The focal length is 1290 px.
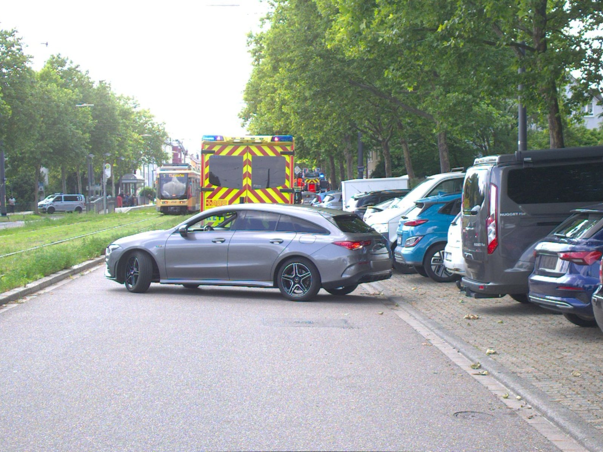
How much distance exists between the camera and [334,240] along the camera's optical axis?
19.0 meters

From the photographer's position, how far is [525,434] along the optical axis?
28.5 feet

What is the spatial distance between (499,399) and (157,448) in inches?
128

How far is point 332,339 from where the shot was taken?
554 inches

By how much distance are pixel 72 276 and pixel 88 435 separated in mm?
14543

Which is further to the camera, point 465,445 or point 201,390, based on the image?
point 201,390

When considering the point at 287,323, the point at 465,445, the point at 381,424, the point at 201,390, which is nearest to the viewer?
the point at 465,445

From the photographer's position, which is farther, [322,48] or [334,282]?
[322,48]

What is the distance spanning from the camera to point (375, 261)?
62.2 feet

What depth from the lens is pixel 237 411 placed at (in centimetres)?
933

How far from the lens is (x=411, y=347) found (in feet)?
44.1

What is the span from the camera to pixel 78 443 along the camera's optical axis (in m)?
8.10

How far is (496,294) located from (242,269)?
14.8 feet

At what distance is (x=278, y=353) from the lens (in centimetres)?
1271

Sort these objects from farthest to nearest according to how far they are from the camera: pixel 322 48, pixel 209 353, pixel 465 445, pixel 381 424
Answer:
1. pixel 322 48
2. pixel 209 353
3. pixel 381 424
4. pixel 465 445

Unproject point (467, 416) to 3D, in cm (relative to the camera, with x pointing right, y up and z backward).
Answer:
(119, -136, -927)

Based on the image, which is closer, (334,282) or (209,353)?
(209,353)

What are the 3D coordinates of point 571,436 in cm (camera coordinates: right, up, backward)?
(178, -138, -851)

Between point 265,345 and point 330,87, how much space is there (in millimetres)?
45040

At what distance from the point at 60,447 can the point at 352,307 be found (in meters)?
10.6

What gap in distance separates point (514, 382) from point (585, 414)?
1.77m

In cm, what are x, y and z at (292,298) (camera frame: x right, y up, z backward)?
(-14, -109, -1948)

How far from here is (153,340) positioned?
13629 mm
